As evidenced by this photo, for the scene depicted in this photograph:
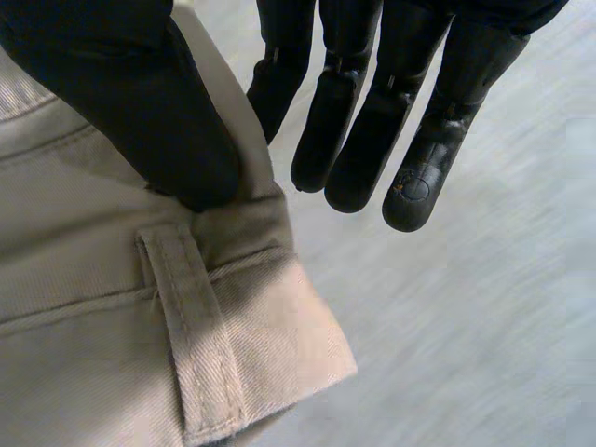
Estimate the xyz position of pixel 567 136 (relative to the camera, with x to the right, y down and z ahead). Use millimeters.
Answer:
(414, -128, 551)

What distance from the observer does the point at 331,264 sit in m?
0.552

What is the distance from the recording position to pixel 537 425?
0.507 m

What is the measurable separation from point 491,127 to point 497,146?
0.032 m

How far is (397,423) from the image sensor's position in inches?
20.45

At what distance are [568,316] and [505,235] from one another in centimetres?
14.3

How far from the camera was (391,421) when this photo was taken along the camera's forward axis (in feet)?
1.707

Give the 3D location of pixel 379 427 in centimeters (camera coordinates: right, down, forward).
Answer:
(12.1, 29.6, 52.0)

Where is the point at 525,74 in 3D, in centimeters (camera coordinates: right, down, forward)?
(36.0, -22.8, 56.6)

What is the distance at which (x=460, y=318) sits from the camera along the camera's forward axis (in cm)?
53.0

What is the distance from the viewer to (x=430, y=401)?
52.0 centimetres

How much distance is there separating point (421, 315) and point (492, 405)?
0.514 feet

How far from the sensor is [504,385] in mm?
516

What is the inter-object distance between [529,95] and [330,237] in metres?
0.379

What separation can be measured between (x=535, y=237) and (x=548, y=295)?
0.283 feet

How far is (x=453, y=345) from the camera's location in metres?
0.527

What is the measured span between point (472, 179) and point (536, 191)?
0.096 meters

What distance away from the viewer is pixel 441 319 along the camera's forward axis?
53.2 cm
